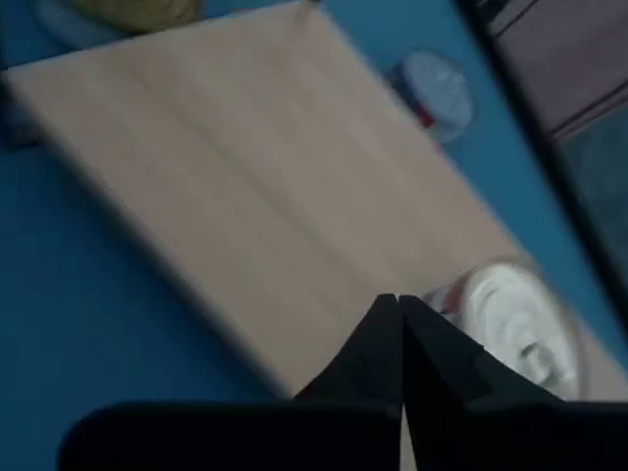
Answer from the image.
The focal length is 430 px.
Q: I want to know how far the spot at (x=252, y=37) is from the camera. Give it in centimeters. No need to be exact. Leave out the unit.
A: 25
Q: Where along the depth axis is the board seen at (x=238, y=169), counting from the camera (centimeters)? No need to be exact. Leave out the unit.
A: 20
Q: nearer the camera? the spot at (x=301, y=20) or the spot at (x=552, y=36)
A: spot at (x=301, y=20)
